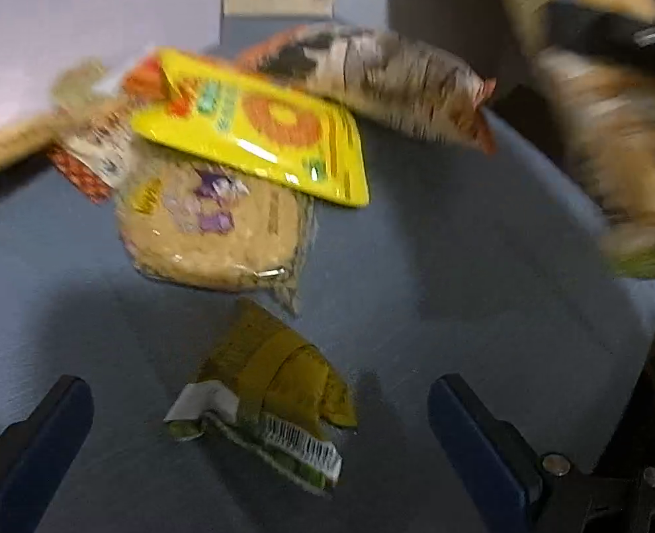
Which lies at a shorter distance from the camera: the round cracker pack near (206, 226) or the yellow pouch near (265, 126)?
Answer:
Going with the round cracker pack.
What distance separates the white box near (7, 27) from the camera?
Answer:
That's 0.145 meters.
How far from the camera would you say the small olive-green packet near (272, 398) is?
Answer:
About 0.121 meters from the camera.
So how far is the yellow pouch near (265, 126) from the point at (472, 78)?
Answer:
roughly 0.130 meters
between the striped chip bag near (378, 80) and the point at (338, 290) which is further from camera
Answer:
The striped chip bag near (378, 80) is further.
